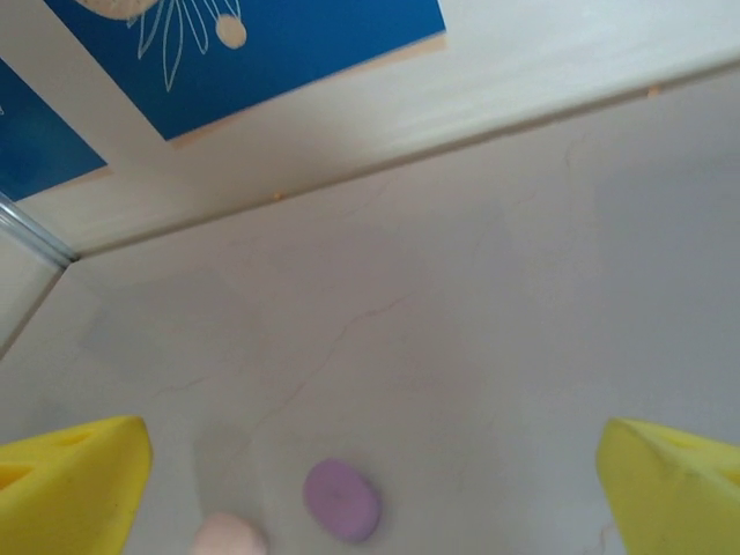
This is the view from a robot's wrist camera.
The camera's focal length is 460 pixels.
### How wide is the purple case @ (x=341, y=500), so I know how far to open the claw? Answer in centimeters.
Around 4 centimeters.

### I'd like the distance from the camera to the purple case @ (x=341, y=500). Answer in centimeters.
Around 31 centimeters.

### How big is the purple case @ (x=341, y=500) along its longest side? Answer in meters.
Around 0.06 meters.

